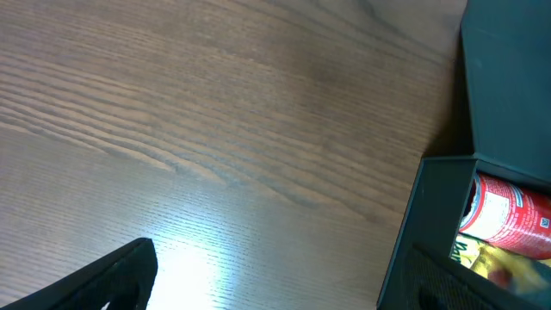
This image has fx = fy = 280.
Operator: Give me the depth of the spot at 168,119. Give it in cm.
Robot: The depth is 30.8 cm.
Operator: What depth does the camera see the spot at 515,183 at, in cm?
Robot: The spot at 515,183 sits about 27.5 cm away.
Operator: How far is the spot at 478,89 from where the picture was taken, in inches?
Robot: It's about 11.0 in away.
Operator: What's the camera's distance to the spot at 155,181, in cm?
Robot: Estimated at 30.6 cm.
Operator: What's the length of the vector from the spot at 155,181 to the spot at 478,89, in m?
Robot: I'd say 0.351 m.
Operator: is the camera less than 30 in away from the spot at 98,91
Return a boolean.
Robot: true
